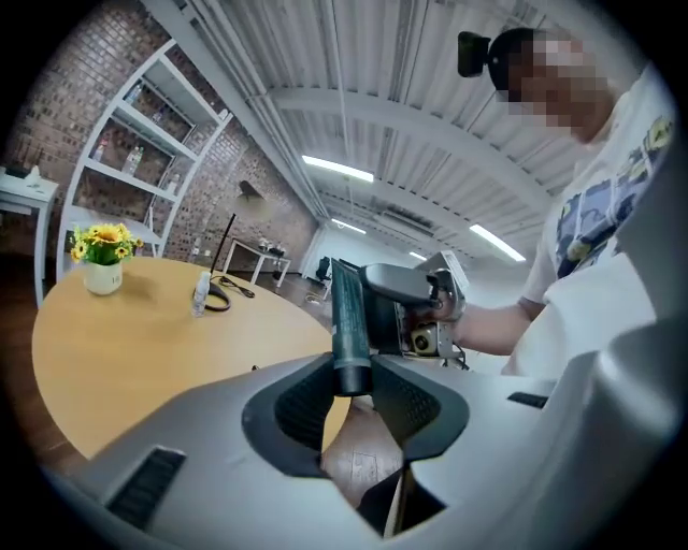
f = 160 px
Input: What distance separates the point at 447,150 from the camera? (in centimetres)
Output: 140.1 centimetres
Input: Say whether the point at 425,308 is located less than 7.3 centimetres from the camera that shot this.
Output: Nope
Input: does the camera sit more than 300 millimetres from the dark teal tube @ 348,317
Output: Nope
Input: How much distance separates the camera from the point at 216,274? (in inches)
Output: 30.0 inches
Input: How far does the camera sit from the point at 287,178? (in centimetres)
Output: 339.6 centimetres
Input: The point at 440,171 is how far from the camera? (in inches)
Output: 82.2 inches
